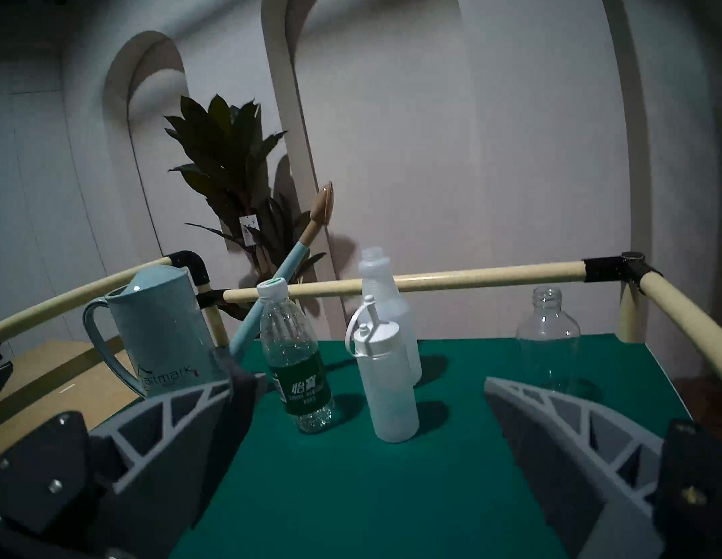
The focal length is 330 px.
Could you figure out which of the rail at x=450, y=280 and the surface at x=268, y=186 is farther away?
surface at x=268, y=186

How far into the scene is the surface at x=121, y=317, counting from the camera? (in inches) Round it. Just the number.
15

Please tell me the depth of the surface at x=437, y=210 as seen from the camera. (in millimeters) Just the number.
1437

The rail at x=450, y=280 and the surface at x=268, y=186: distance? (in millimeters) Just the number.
1245

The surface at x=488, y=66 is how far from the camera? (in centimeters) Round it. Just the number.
105

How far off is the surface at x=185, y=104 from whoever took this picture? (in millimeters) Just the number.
1118

